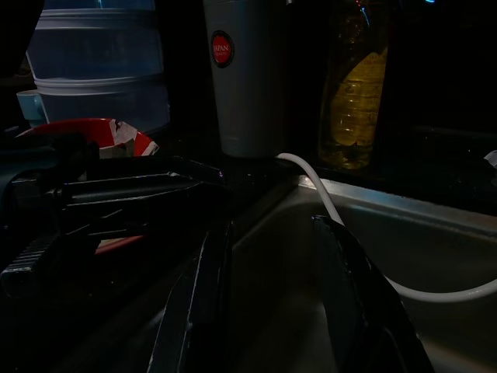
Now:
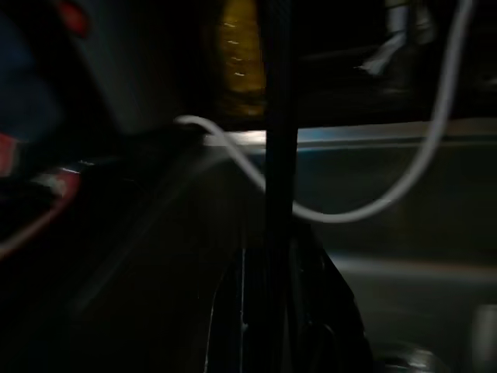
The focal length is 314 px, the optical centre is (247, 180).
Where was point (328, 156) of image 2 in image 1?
[418, 230]
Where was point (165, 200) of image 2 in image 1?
[255, 228]
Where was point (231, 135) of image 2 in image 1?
[324, 182]
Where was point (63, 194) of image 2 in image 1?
hidden
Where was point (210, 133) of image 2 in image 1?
[306, 175]
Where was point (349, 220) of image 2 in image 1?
[425, 299]
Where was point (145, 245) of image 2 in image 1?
[231, 264]
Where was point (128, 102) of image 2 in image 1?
[241, 128]
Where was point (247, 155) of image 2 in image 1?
[335, 205]
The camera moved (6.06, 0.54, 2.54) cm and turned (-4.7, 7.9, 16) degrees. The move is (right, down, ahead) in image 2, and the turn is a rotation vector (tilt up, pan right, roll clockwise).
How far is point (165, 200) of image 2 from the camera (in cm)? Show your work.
Match in image 1: (255, 228)
Lens distortion: small
With the camera's turn undone = (255, 228) rotated by (4.7, -7.9, -16) degrees = (222, 204)
Disparity in x = 222 - 165 = 57 px
Pixels from centre = 222 - 247 = -25 px
Depth = (focal length * move right - pixels from centre * move ahead) / disparity = (314 * 6.06 - (-25) * 2.54) / 57 = (1902.84 - (-63.5)) / 57 = 1966.34 / 57 = 34.5 cm
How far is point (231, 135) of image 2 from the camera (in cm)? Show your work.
Match in image 1: (324, 182)
Lens distortion: small
With the camera's turn undone = (324, 182) rotated by (4.7, -7.9, -16) degrees = (274, 142)
Disparity in x = 274 - 231 = 43 px
Pixels from centre = 274 - 247 = 27 px
Depth = (focal length * move right - pixels from centre * move ahead) / disparity = (314 * 6.06 - 27 * 2.54) / 43 = (1902.84 - 68.58) / 43 = 1834.26 / 43 = 42.7 cm
